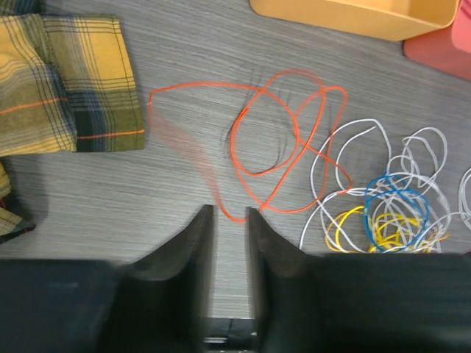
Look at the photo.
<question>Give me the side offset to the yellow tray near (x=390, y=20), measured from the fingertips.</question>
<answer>Right: 142 mm</answer>
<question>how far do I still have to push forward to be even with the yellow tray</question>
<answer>Approx. 188 mm</answer>
